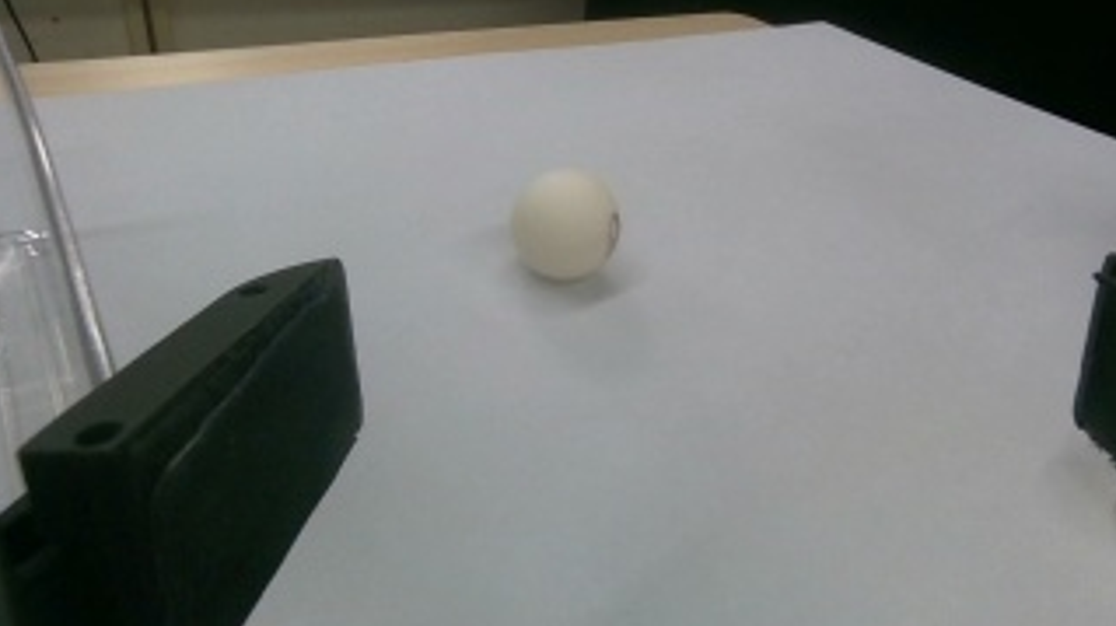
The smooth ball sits 26.0 cm from the camera.
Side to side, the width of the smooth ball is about 3.8 cm.
